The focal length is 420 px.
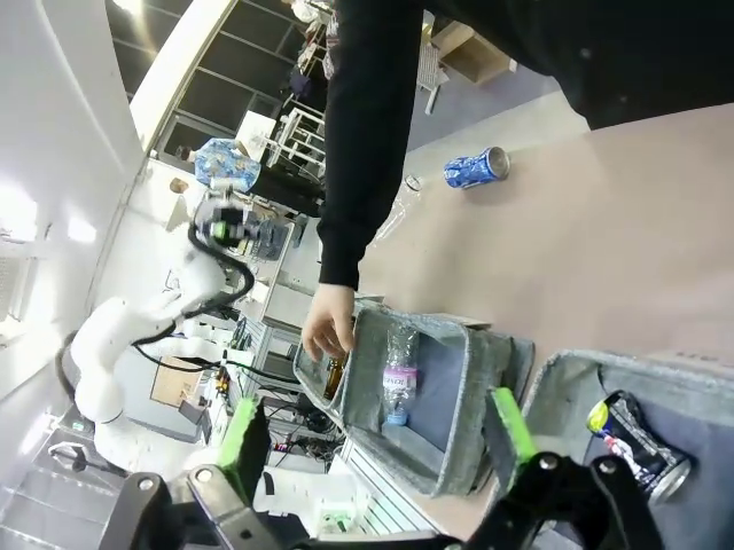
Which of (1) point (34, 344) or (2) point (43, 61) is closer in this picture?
(2) point (43, 61)

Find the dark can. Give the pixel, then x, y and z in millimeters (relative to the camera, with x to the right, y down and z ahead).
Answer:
[637, 435], at (237, 135, 294)

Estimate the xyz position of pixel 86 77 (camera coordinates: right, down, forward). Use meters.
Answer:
(-2.182, -1.596, 2.401)

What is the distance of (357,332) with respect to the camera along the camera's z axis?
691mm

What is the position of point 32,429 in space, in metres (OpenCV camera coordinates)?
(-3.636, 1.583, 3.230)

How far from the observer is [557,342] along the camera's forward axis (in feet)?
1.52

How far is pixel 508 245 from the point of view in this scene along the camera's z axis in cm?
60.0

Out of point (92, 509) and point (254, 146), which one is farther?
point (254, 146)

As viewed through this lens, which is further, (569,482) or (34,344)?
(34,344)

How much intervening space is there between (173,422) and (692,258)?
6.58 metres

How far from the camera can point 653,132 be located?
0.40 m

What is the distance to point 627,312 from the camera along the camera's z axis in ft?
1.27

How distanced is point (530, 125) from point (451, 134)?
0.81m

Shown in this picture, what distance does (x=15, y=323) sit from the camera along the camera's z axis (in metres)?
2.49

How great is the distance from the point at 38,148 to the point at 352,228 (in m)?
2.88

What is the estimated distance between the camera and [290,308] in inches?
120.87

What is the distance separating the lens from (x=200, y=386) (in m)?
3.13

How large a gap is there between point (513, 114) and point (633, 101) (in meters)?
1.88
